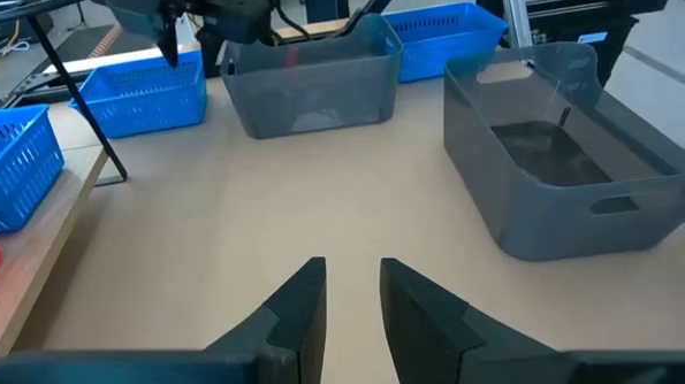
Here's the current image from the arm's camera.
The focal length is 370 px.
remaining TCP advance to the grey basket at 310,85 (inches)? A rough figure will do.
15 inches
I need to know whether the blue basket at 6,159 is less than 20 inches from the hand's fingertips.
yes
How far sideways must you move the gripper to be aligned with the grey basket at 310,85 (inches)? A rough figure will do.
1 inch to the left
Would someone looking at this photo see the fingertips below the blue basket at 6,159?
yes
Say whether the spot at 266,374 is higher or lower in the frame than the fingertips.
lower
